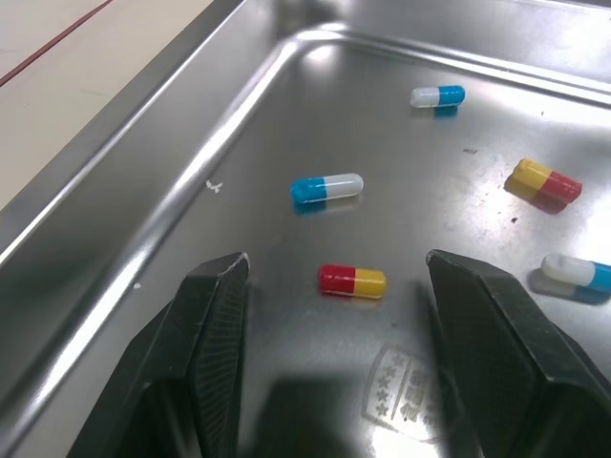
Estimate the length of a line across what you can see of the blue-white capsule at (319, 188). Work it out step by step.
True span ~ 2.3 cm
Endpoints: (291, 192), (363, 182)
Span in pixels = sqrt((363 - 291)**2 + (192 - 182)**2) = 73 px
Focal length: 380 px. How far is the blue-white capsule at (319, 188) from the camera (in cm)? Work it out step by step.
Distance from the camera = focal length * true span / span in pixels = 380 * 2.3 / 73 = 12.0 cm
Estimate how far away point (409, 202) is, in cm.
11.8
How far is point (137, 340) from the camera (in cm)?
7.0
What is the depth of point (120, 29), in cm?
17.4
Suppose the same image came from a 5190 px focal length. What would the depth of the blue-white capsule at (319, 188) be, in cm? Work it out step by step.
Distance from the camera = focal length * true span / span in pixels = 5190 * 2.3 / 73 = 163.5 cm
